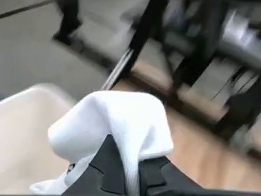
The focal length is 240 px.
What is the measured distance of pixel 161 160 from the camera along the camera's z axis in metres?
0.081

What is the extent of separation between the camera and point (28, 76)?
5.950 feet

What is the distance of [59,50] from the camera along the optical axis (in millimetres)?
2224

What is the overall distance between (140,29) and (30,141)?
450 mm

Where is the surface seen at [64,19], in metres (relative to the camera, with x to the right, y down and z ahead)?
(-0.210, -0.250, 0.762)

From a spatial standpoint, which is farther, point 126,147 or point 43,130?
point 43,130

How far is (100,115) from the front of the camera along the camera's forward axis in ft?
0.364

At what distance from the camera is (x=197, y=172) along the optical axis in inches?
25.70

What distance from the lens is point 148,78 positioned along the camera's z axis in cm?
84.1

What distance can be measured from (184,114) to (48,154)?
51.0 centimetres

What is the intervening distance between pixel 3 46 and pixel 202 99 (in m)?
1.760

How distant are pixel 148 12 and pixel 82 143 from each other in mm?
593

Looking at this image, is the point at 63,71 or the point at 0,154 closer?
the point at 0,154

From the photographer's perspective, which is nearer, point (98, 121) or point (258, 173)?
point (98, 121)

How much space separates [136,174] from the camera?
7.5cm

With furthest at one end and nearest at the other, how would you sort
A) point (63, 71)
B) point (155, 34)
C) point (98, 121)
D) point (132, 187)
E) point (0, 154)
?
point (63, 71)
point (155, 34)
point (0, 154)
point (98, 121)
point (132, 187)

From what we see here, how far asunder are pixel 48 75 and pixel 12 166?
165.2cm

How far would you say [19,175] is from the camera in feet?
1.294

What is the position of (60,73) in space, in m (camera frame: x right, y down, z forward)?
(-0.591, -0.205, 1.994)

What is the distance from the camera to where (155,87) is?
2.664 ft

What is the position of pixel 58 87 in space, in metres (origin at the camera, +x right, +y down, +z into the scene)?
(-0.572, -0.086, 1.865)

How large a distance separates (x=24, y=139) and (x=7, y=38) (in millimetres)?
2031

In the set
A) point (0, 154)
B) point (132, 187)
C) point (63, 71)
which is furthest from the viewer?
point (63, 71)
